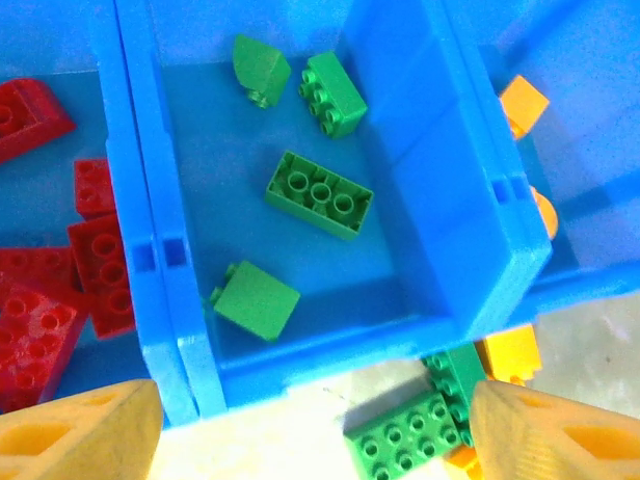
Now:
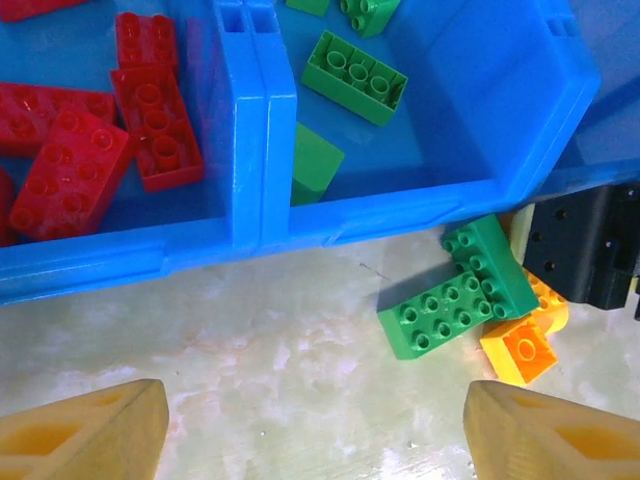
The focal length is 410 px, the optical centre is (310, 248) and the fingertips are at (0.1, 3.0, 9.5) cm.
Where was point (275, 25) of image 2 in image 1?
[188, 254]
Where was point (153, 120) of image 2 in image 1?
[109, 272]
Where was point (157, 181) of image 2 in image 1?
[111, 336]
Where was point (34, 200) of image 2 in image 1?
out of view
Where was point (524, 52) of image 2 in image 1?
[474, 208]
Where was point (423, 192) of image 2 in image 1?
[378, 332]
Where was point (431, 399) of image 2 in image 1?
out of view
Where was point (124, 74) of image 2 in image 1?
[80, 228]
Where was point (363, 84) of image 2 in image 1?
[325, 204]
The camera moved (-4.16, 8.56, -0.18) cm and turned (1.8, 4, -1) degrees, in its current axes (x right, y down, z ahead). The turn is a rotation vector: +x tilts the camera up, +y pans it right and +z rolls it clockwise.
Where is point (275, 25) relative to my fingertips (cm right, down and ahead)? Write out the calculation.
Match in image 1: (188, 254)
Lens distortion: small
Corrected for the turn = (188, 254) rotated by (-1.8, -4, 1) degrees = (156, 265)
Disparity in y = 265 − 25 = 240 px
Pixels from centre = 265 − 248 = 17 px
Depth = (focal length × move down − pixels from centre × move ahead) / disparity = (410 × 8.56 − 17 × (-0.18)) / 240 = (3509.6 − (-3.06)) / 240 = 3512.66 / 240 = 14.6 cm
Right of the camera = (x − centre x) × depth / focal length = (275 − 310) × 14.6 / 410 = -1.2 cm
Down from the camera = (y − centre y) × depth / focal length = (25 − 248) × 14.6 / 410 = -7.9 cm
Offset = (right, down, depth) − fingertips = (-1.2, -7.9, 14.6) − (0.1, 3.0, 9.5) = (-1.3, -10.9, 5.1) cm
Is that point where the fingertips would close? no
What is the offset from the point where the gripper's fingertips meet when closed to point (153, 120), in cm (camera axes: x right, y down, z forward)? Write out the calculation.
Match in image 1: (109, 272)
Lens distortion: small
Corrected for the turn = (109, 272) rotated by (-1.8, -4, 1) degrees = (71, 282)
Disparity in y = 282 − 120 = 162 px
Pixels from centre = 282 − 248 = 34 px
Depth = (focal length × move down − pixels from centre × move ahead) / disparity = (410 × 8.56 − 34 × (-0.18)) / 162 = (3509.6 − (-6.12)) / 162 = 3515.72 / 162 = 21.7 cm
Right of the camera = (x − centre x) × depth / focal length = (153 − 310) × 21.7 / 410 = -8.3 cm
Down from the camera = (y − centre y) × depth / focal length = (120 − 248) × 21.7 / 410 = -6.8 cm
Offset = (right, down, depth) − fingertips = (-8.3, -6.8, 21.7) − (0.1, 3.0, 9.5) = (-8.4, -9.8, 12.2) cm
Is that point where the fingertips would close? no
